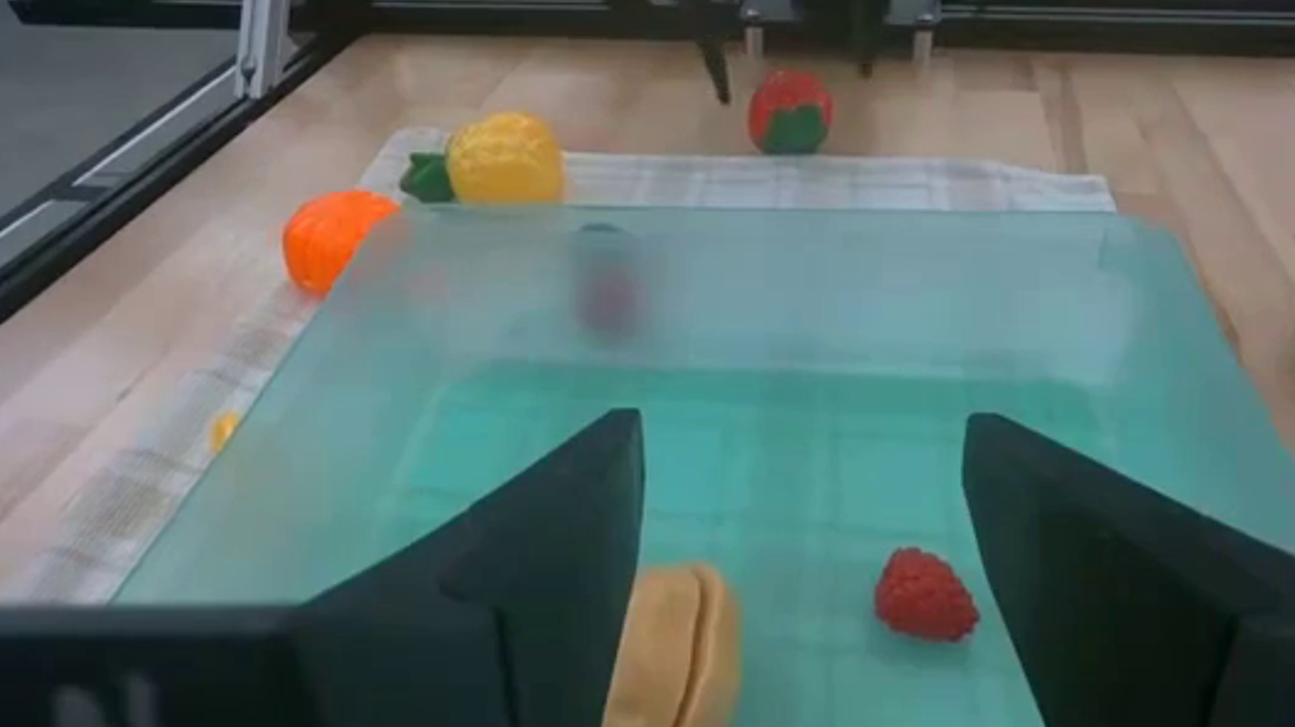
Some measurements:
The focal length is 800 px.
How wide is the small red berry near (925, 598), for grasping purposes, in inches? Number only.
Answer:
1.1
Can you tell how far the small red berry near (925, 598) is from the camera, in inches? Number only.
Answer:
8.3
